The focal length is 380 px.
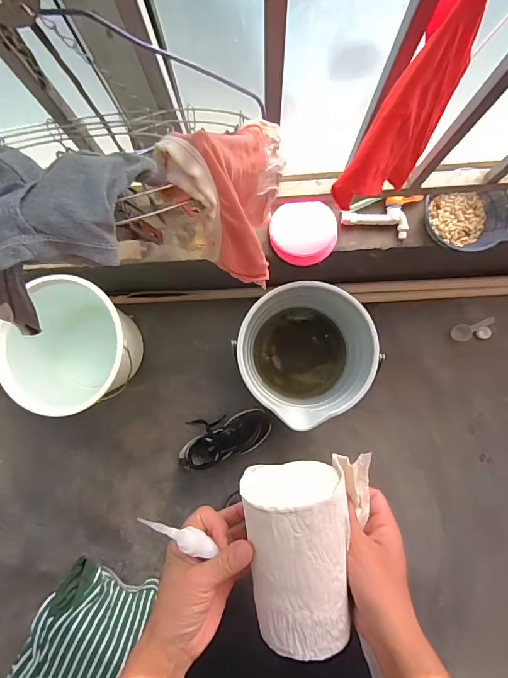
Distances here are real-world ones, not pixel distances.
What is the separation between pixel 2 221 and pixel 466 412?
113.2 cm

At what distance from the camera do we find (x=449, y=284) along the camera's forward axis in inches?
41.27

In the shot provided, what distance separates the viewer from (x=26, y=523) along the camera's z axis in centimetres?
102.7

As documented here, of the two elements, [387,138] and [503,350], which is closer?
[387,138]

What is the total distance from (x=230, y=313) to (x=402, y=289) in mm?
476

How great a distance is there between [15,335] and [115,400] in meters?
0.310

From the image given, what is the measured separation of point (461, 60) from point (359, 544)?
0.443 metres

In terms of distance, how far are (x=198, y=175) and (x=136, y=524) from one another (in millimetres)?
1038

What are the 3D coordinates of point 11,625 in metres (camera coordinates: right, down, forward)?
(-0.662, 0.781, 1.017)

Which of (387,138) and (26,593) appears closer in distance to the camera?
(387,138)

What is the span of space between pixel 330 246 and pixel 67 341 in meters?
0.694

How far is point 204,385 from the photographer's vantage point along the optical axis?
3.483 feet

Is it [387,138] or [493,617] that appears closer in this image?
[387,138]

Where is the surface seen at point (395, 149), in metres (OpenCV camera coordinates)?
(0.135, -0.182, 0.375)

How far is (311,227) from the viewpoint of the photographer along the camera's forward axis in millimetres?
801

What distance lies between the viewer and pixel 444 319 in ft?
3.459

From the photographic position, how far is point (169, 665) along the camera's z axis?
0.306 meters

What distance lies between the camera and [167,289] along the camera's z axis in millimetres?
1049

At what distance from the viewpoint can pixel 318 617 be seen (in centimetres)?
32.3

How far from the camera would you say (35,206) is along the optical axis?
7.81 inches

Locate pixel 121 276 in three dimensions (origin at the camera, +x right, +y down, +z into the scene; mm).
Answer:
(-348, -162, 985)
